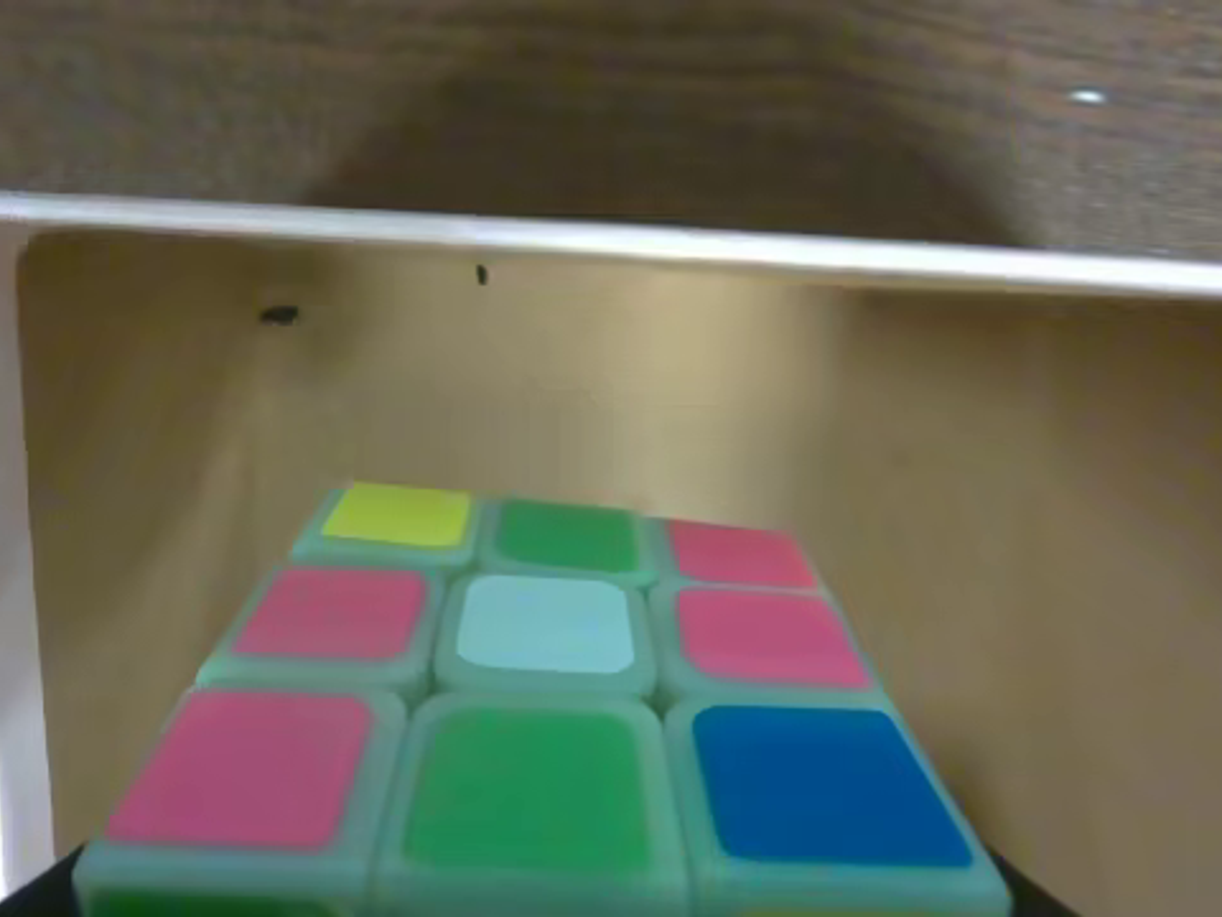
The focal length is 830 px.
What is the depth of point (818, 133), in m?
0.182
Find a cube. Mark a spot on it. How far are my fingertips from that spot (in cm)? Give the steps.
Where the fingertips would meet: at (507, 759), depth ≈ 9.5 cm
Cube: at (530, 816), depth ≈ 6.0 cm
Forward = object depth - fingertip depth = 6.0 - 9.5 = -3.5 cm
Right of the fingertips ≈ 0.2 cm
Down from the fingertips ≈ -0.8 cm
Total distance = √(forward² + right² + down²) = √((-3.5)² + 0.2² + (-0.8)²) = 3.6 cm
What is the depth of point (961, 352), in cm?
19.0
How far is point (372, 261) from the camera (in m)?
0.192
